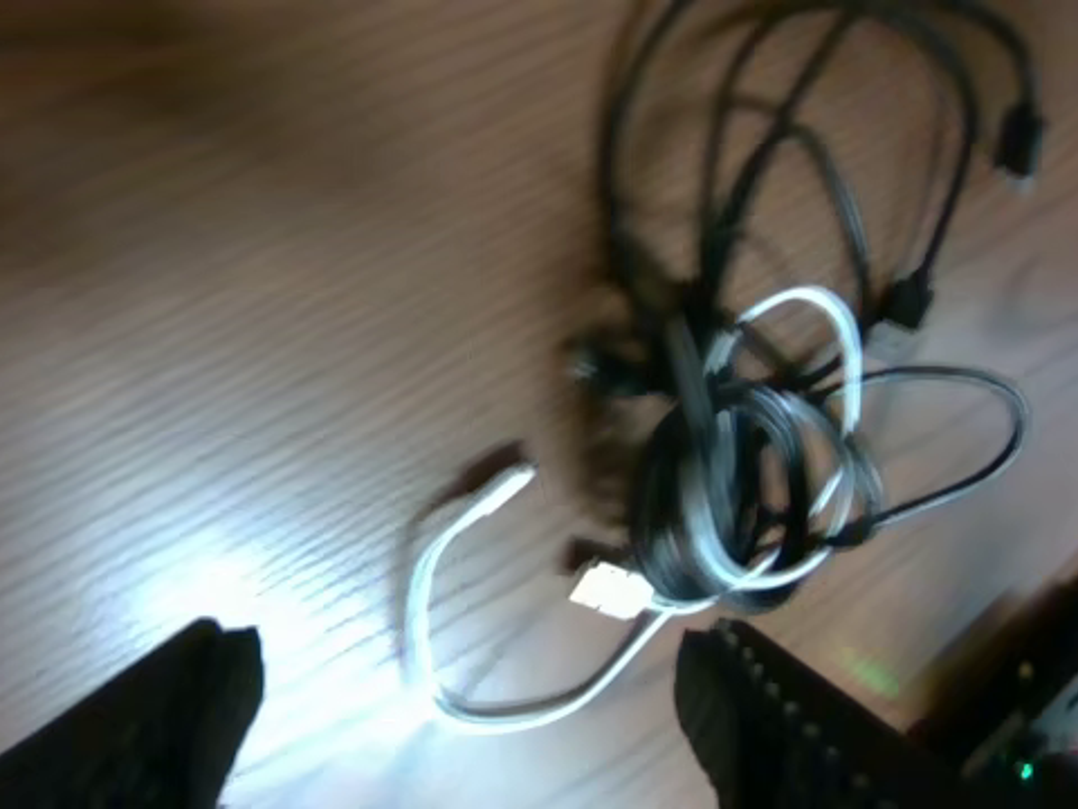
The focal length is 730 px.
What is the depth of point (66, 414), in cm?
16.1
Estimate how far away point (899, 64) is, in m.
0.256
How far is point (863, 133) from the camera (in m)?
0.255
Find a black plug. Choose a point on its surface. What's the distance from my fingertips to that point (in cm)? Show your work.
Where the fingertips would meet: at (464, 663), depth ≈ 9.5 cm
Black plug: at (1022, 124), depth ≈ 28.5 cm
Ahead = object depth - fingertip depth = 28.5 - 9.5 = 19.0 cm
Right of the fingertips ≈ 21.9 cm
Down from the fingertips ≈ -14.5 cm
Total distance = √(ahead² + right² + down²) = √(19.0² + 21.9² + (-14.5)²) = 32.4 cm
